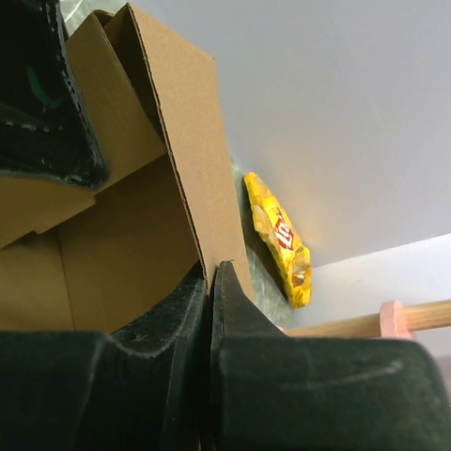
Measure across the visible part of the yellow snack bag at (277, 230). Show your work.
Real size ≈ 24.6 cm
Edges: (250, 173), (310, 299)
Size in pixels = √((310 - 250)² + (299 - 173)²) = 140 px
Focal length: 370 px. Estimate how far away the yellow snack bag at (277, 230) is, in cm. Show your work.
Distance from the camera = focal length · real size / size in pixels = 370 · 24.6 / 140 = 65.0 cm
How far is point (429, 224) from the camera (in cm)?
66.4
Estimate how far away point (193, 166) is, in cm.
14.8
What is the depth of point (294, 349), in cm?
3.3
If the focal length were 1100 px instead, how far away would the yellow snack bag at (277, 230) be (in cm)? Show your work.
Distance from the camera = focal length · real size / size in pixels = 1100 · 24.6 / 140 = 193.3 cm
